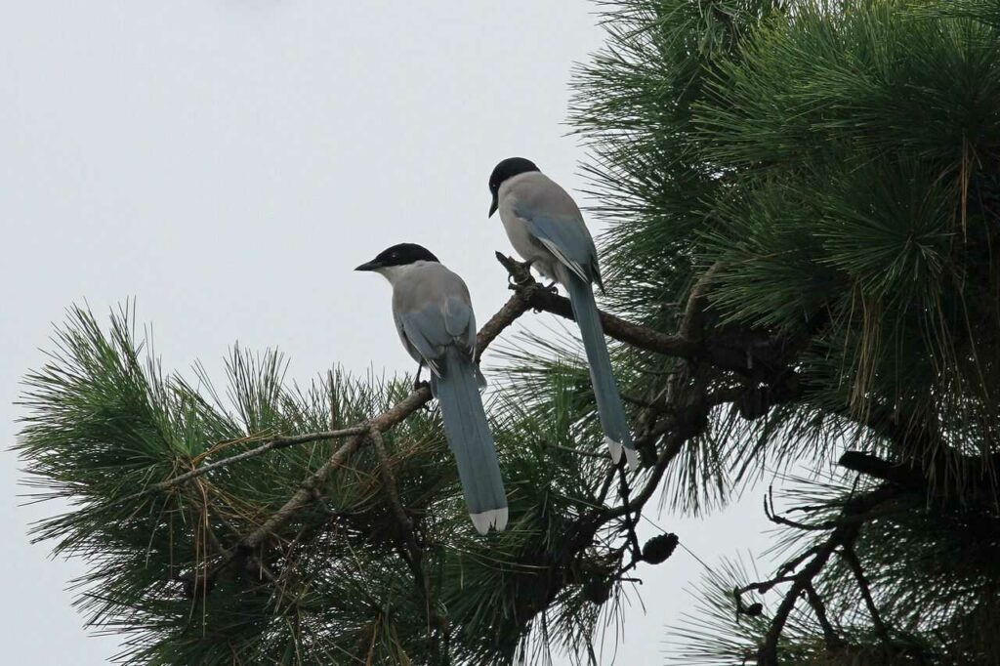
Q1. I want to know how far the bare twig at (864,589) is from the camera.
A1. ~2.02 m.

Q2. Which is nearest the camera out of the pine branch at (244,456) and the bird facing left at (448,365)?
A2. The pine branch.

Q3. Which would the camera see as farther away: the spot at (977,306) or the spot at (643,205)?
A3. The spot at (643,205).

